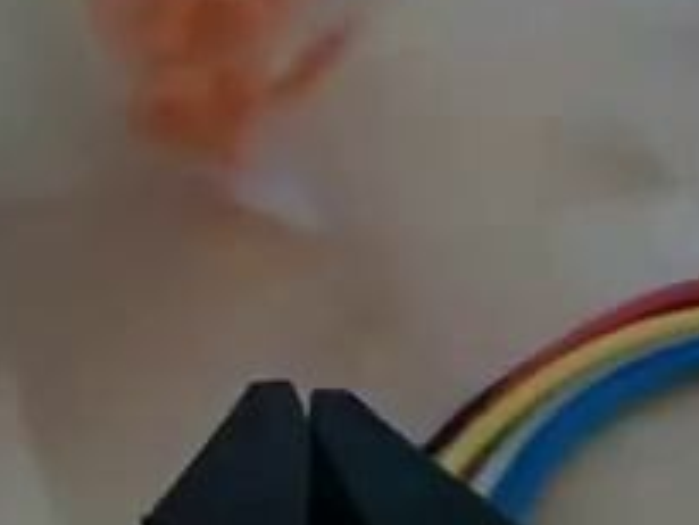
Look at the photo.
What is the distance between the camera and point (349, 189)?
[1] 273 mm [2] 573 mm
1

How far away does point (11, 434) sit from the point where this was shot?
[1] 136 mm [2] 319 mm [3] 208 mm [4] 488 mm
3

For this image, is the camera closer to point (608, 485) or not, when compared with point (509, 97)?
[1] Yes [2] No
1

